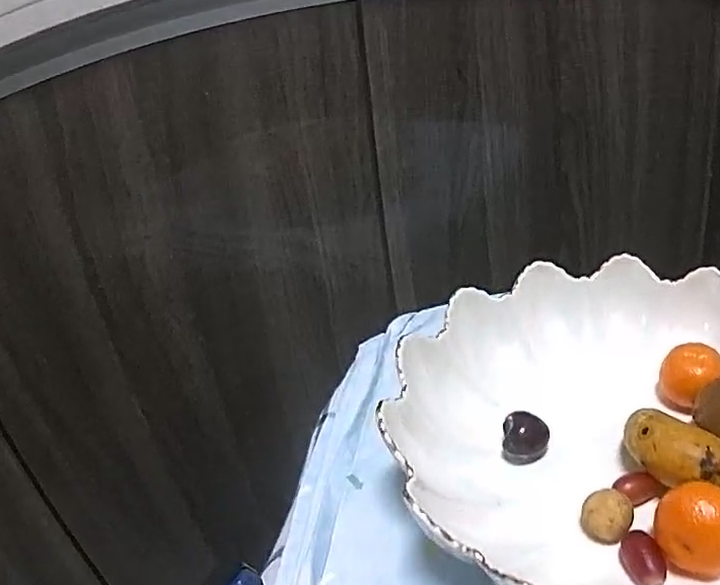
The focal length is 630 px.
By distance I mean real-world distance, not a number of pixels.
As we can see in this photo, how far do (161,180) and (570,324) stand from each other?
1.092 ft

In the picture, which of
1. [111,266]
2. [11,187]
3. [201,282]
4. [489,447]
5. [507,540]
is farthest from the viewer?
[201,282]

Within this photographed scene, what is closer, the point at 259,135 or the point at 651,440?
the point at 651,440

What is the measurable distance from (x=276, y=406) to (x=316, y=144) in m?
0.251

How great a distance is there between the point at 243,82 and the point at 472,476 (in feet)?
1.128

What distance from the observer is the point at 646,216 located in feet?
2.242

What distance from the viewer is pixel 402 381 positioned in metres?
0.341

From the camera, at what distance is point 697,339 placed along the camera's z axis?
37.7cm

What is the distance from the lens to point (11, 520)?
526 millimetres

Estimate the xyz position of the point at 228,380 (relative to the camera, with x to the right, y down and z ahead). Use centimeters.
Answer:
(-12.4, 7.8, 57.0)

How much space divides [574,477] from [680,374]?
9.7 centimetres

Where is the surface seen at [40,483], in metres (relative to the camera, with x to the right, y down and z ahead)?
(-0.319, 0.164, 0.528)

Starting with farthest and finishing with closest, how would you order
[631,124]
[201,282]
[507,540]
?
[631,124], [201,282], [507,540]

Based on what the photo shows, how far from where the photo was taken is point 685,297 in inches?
15.17

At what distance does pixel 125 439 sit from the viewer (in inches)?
21.69

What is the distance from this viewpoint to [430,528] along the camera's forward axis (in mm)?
244

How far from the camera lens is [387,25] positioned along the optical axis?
19.49 inches

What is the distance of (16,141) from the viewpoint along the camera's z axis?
0.423 meters

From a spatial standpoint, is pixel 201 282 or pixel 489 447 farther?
pixel 201 282

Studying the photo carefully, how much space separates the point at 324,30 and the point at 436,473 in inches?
14.09

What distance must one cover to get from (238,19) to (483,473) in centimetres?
37.7

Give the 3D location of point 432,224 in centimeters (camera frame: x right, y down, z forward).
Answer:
(6.7, -6.5, 58.9)

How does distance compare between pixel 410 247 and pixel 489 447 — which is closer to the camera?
pixel 489 447
